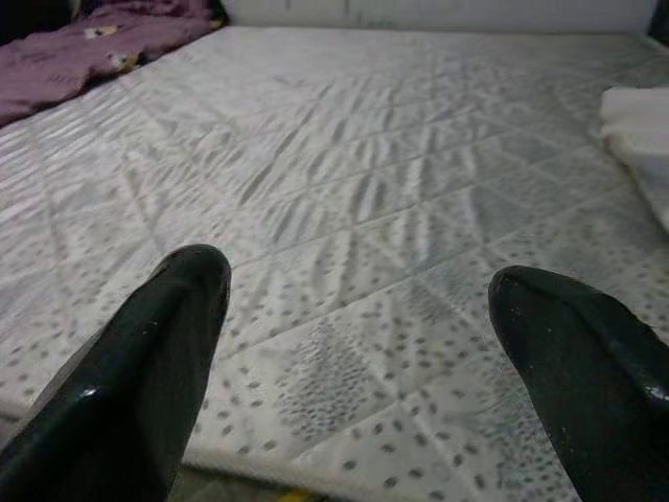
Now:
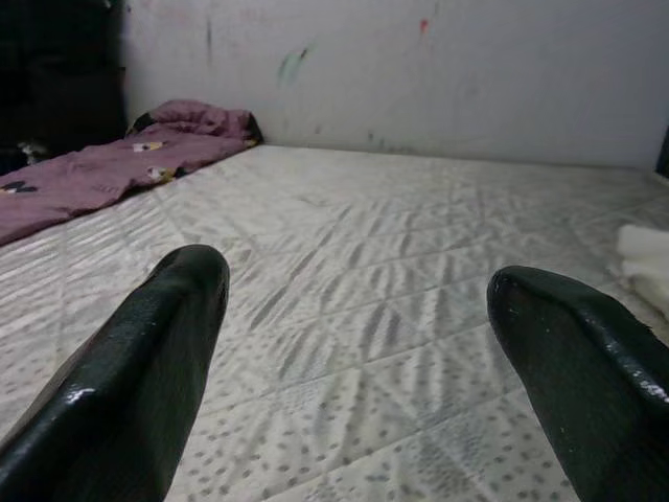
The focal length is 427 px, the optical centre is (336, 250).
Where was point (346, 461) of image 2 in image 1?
[343, 304]
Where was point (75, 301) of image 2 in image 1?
[59, 191]
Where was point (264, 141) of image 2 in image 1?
[231, 21]
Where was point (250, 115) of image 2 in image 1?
out of view
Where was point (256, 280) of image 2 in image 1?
[241, 160]
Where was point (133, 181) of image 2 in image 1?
[92, 69]
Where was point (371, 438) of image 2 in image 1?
[364, 284]
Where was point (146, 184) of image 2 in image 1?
[108, 73]
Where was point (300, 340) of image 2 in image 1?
[290, 209]
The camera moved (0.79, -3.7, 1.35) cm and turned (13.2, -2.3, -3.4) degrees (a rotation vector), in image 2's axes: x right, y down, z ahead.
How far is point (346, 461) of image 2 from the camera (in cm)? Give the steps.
Match in image 1: (343, 304)
Lens distortion: small
Without the rotation = (343, 304) rotated by (-13.2, 2.3, 3.4) degrees = (355, 410)
Shift in y = 410 − 461 = -51 px
Pixels from centre = 410 − 250 = 160 px
Depth = (focal length × move down − pixels from centre × move ahead) / shift = (427 × (-3.7) − 160 × 1.35) / (-51) = (-1579.9 − 216) / (-51) = -1795.9 / (-51) = 35.2 cm
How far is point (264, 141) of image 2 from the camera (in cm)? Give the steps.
Match in image 1: (231, 21)
Lens distortion: small
Without the rotation = (231, 21) rotated by (-13.2, 2.3, 3.4) degrees = (267, 132)
Shift in y = 132 − 141 = -9 px, too small to triangulate
Estimated depth ≈ 152.1 cm
